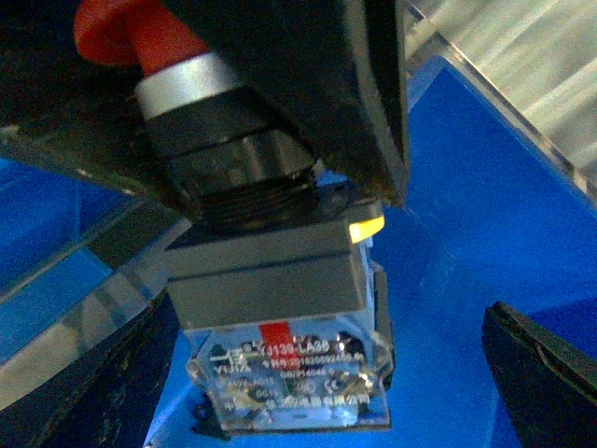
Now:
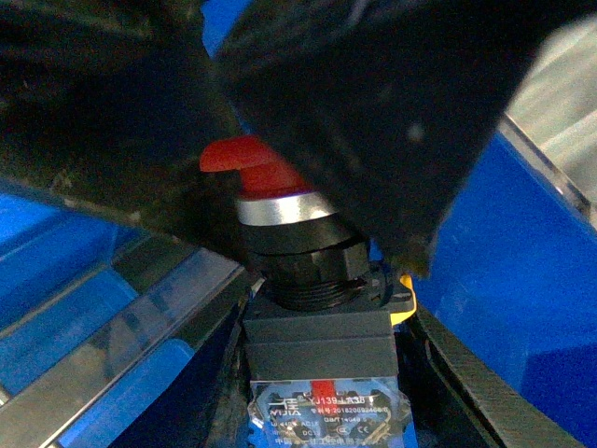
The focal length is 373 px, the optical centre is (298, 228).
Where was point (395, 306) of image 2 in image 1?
moved
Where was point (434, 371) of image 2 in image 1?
on the gripper
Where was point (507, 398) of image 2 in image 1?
on the gripper
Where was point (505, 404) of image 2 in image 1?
on the gripper
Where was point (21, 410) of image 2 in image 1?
out of view
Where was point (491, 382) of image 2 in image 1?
on the gripper
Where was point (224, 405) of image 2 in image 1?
on the gripper
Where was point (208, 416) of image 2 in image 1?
on the gripper
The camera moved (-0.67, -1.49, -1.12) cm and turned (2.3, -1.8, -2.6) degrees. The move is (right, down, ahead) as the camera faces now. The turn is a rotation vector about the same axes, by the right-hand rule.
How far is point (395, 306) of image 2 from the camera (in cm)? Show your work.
In image 1: it moved, so can't triangulate
Depth by eye ≈ 7.5 cm
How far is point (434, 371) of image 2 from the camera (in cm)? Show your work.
In image 1: it moves with the camera, so can't triangulate
Depth by eye ≈ 7.4 cm
